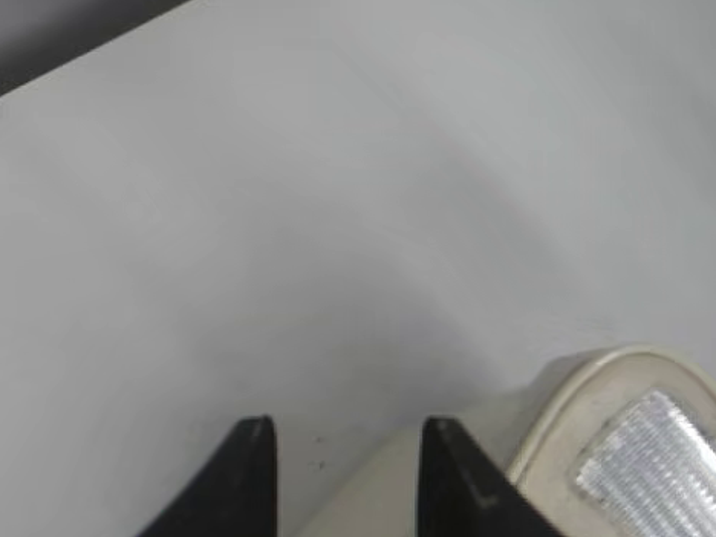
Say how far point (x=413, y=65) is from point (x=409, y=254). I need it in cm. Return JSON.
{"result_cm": 12.1}
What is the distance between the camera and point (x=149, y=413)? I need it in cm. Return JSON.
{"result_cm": 31.7}
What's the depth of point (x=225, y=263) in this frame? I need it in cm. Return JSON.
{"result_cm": 35.3}
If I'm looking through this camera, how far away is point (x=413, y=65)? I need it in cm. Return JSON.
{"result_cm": 43.7}
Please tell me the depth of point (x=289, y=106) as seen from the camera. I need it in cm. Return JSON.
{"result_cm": 39.8}
